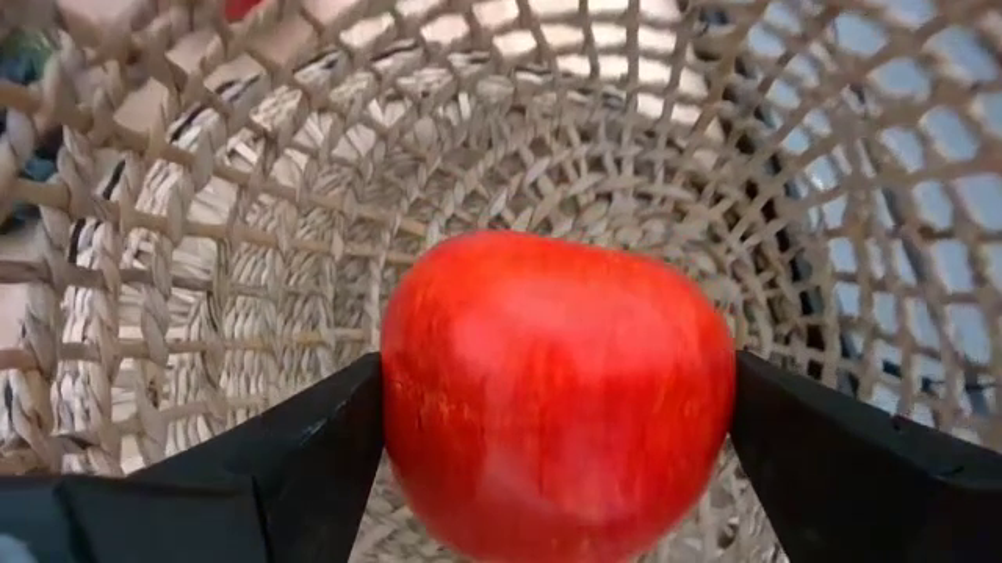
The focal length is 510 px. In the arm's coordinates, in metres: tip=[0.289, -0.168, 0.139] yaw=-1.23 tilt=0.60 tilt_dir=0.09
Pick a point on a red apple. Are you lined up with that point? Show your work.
Red apple: at (558, 398)
Going straight down, the gripper lands at: (552, 370)
Gap right in the image ~ -0.006 m
Gap up in the image ~ -0.006 m
Image right, in the arm's axes = (cos(yaw), sin(yaw)) = (cos(-1.23), sin(-1.23)) = (0.334, -0.942)
Image up, in the arm's axes = (-sin(yaw), cos(yaw)) = (0.942, 0.334)
Move = gap right * image right + gap up * image up = -0.006 * (0.334, -0.942) + (-0.006) * (0.942, 0.334) = (-0.008, 0.004) m
Target = tip + move = (0.289, -0.168) + (-0.008, 0.004) = (0.281, -0.164) m
Length of the move = sqrt((-0.008)**2 + 0.004**2) = 0.009 m
Lined up (within 0.02 m)? 0.009 < 0.02, so yes
